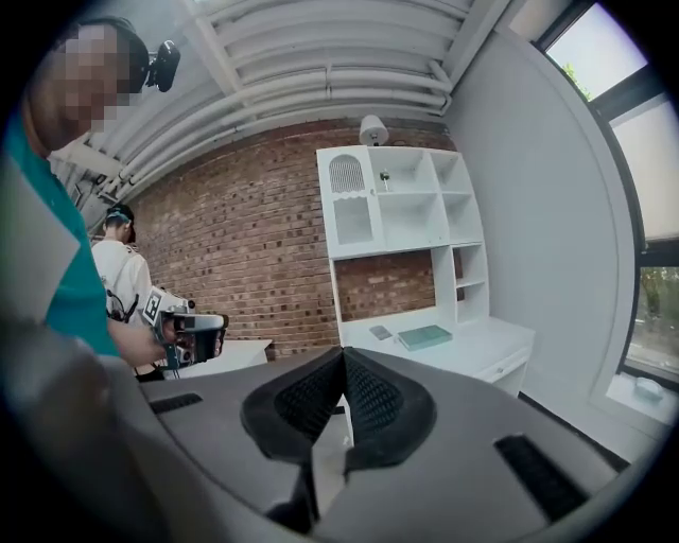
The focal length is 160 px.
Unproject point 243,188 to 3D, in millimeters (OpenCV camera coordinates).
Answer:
(-823, -684, 1119)

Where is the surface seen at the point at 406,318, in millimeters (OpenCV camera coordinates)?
(439, 330, 1040)

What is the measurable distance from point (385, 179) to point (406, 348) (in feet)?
3.215

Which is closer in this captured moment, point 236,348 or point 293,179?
point 236,348

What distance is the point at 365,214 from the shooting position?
81.3 centimetres

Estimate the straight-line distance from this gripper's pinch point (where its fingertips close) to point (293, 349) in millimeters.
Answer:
1225

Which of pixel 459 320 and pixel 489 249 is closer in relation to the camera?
pixel 459 320

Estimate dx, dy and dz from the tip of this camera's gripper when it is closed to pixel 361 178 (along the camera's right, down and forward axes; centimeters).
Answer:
(10.7, -56.0, 70.1)

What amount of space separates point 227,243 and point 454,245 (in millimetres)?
1617

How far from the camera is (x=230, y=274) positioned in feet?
3.673

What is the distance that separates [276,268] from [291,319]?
392 mm

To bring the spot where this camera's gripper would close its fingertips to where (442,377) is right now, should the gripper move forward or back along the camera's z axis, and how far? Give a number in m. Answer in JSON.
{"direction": "back", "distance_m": 0.039}

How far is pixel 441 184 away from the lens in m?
1.059

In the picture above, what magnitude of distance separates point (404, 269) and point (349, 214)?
0.609 m

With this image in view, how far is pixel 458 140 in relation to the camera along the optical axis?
107.5 centimetres

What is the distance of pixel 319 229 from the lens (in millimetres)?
1130

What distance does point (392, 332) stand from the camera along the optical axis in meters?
0.956

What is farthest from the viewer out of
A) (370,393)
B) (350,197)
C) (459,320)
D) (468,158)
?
(468,158)

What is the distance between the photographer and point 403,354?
69.9 cm

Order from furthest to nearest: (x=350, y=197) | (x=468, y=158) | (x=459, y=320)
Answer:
(x=468, y=158) → (x=459, y=320) → (x=350, y=197)

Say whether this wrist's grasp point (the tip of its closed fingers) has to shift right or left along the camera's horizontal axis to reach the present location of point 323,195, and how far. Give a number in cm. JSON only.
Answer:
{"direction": "left", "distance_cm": 10.0}

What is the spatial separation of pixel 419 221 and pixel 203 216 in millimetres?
1794

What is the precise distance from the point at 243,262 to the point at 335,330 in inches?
34.42

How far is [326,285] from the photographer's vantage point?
113.6cm

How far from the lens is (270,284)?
1.127 meters

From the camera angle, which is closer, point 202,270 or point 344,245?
point 344,245

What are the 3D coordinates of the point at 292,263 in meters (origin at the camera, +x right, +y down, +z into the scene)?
(-0.367, -0.053, 1.129)
